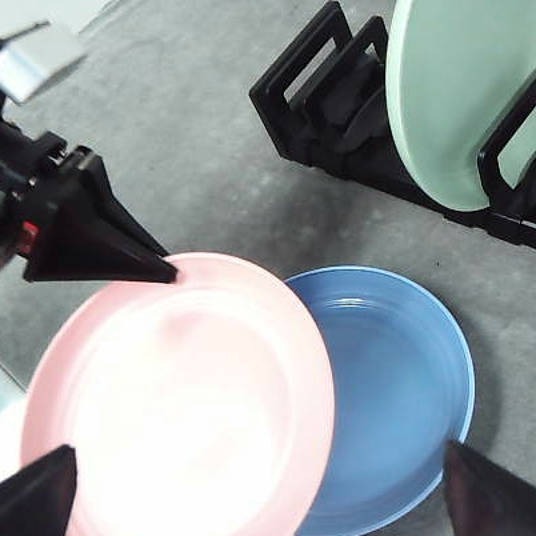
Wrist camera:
In the wrist camera image, what side-to-side and up-down translation aligns the tool tip with the upright green plate near 483,87?
Right by 0.153 m; up by 0.070 m.

Given the gripper's current pointing direction, how far ahead of the fingertips is the upright green plate near 483,87?
About 0.340 m.

